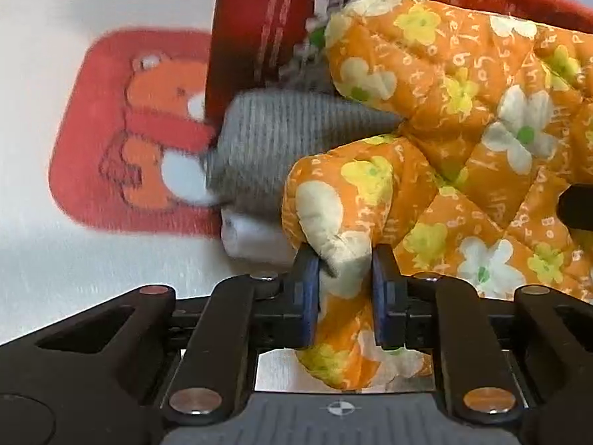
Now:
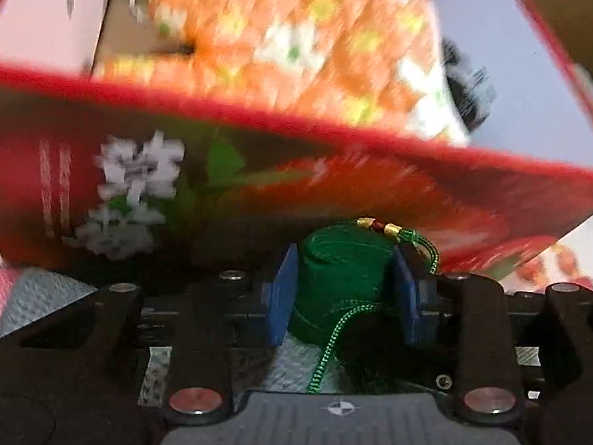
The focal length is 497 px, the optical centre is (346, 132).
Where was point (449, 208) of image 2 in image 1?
hidden
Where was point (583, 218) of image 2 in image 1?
out of view
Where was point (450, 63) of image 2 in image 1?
hidden
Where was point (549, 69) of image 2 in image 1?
out of view
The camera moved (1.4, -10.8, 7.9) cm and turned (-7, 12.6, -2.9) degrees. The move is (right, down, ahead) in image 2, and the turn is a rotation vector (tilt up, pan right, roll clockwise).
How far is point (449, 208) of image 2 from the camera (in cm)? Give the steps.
Match in image 1: hidden, so can't triangulate
Estimated depth ≈ 20.6 cm
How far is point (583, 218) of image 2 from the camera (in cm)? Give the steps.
Match in image 1: out of view, so can't triangulate
Estimated depth ≈ 25.6 cm
